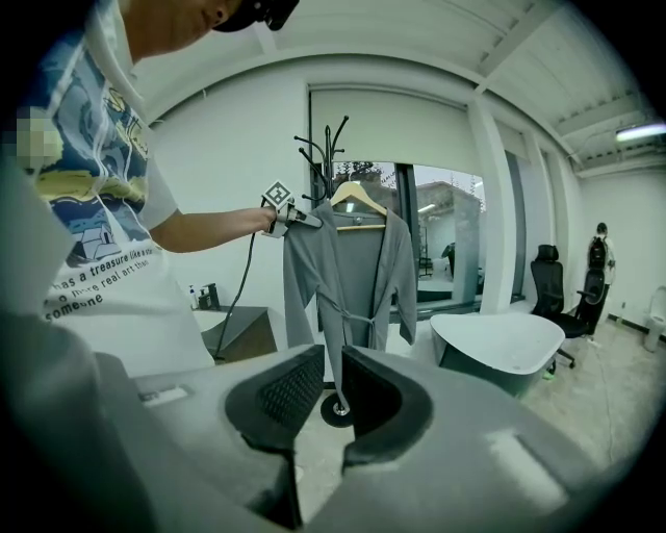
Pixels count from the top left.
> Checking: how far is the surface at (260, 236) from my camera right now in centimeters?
88.1 cm.
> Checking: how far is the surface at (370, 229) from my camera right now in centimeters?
53.2 cm.
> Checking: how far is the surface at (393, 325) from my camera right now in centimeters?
121.3 cm.
